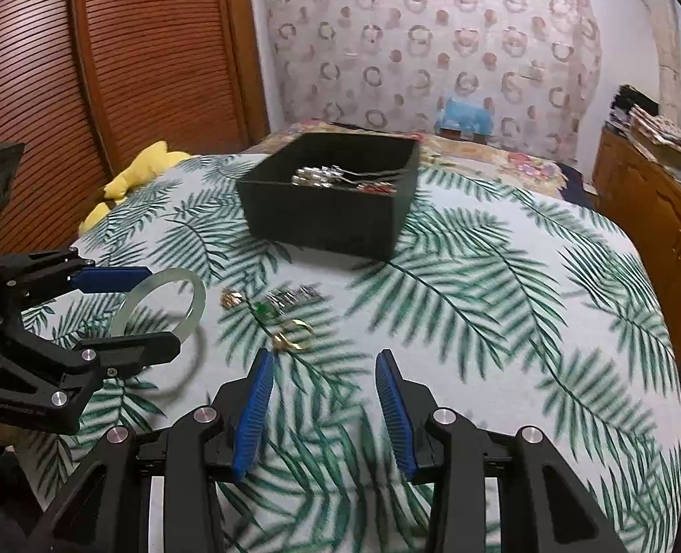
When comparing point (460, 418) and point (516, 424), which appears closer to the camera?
point (460, 418)

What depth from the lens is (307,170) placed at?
0.26 meters

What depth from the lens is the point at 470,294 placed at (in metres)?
0.20

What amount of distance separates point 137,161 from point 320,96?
1766mm

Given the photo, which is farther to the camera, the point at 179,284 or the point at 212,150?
the point at 212,150

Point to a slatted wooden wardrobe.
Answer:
[57, 76]

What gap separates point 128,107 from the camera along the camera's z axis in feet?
2.35

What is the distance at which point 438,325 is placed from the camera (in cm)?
18.0

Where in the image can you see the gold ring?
(292, 336)

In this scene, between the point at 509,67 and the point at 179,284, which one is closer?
the point at 179,284

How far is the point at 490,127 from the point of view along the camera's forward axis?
5.267 feet

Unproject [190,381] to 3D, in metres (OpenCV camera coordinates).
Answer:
(-0.091, 0.063, 0.159)

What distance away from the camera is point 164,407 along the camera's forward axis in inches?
5.73

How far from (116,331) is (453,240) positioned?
26.5 cm

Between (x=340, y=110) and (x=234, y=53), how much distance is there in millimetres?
1076

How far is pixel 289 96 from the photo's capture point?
206.0cm

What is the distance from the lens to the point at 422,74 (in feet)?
5.34

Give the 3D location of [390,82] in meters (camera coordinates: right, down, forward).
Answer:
(0.357, -1.320, 1.737)

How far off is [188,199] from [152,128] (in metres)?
0.83
